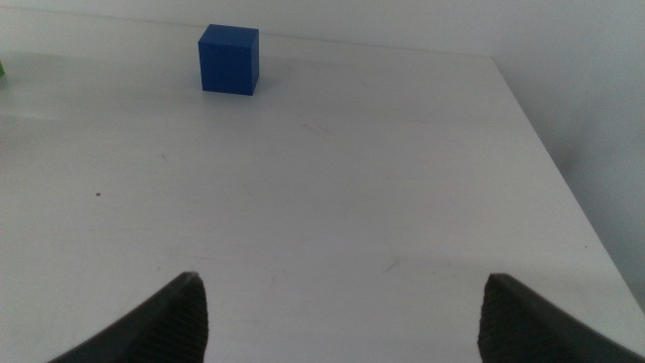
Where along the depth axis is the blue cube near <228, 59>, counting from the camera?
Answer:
About 44.9 centimeters.
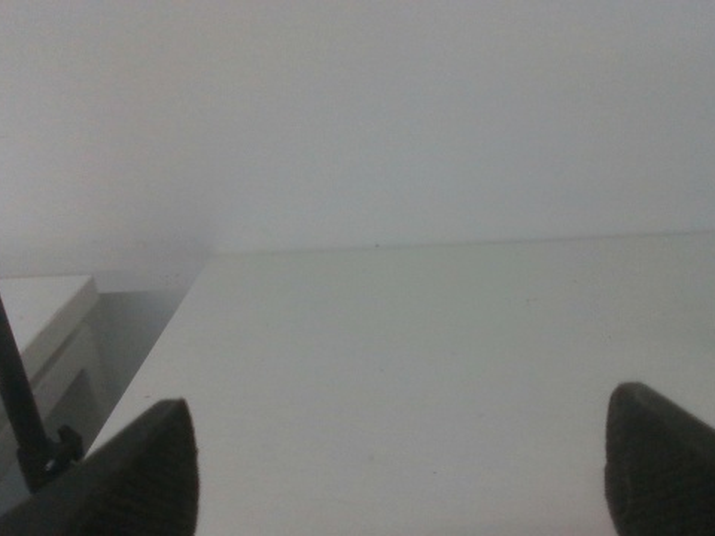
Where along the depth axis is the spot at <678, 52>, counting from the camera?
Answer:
About 56.7 centimeters.
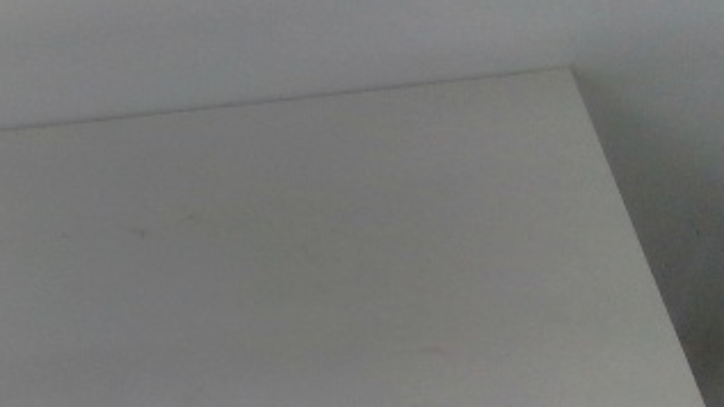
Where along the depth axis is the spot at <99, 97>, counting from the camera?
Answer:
About 60.9 centimeters.
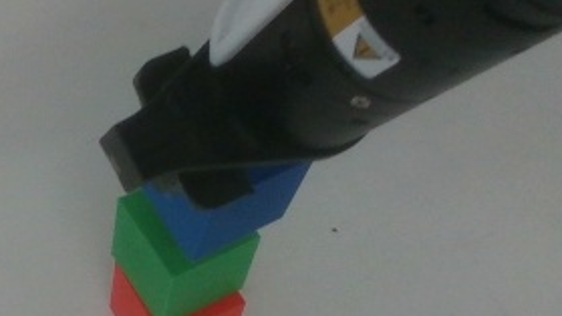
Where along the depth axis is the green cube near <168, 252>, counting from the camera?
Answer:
About 42.3 centimeters.
